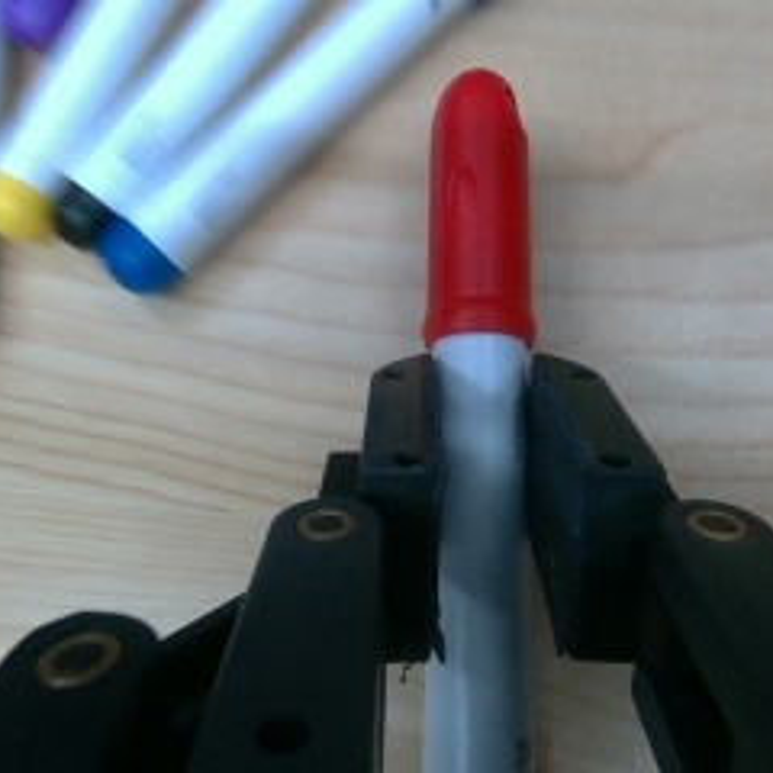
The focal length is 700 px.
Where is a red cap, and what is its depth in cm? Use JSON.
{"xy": [481, 169], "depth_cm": 9.9}
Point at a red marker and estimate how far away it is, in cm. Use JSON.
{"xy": [481, 323], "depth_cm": 9.6}
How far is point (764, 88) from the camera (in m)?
0.14
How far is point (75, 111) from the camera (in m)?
0.14
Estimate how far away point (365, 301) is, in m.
0.13
